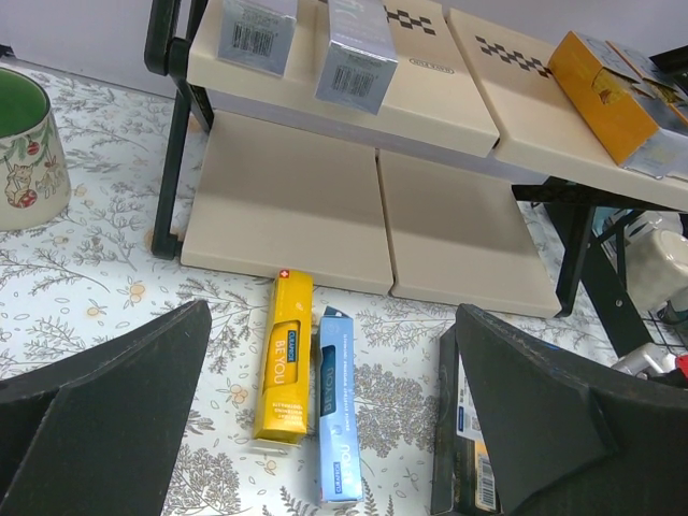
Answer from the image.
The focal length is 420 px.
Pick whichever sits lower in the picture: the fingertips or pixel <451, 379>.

pixel <451, 379>

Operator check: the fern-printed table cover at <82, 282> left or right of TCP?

left

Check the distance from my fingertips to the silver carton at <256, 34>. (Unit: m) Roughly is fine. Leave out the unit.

0.19

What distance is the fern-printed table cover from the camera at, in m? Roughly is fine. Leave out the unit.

0.39

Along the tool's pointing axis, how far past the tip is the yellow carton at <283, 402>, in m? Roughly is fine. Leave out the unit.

0.05

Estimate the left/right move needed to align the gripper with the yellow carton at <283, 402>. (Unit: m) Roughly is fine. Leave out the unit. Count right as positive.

-0.04

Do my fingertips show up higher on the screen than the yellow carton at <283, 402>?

yes

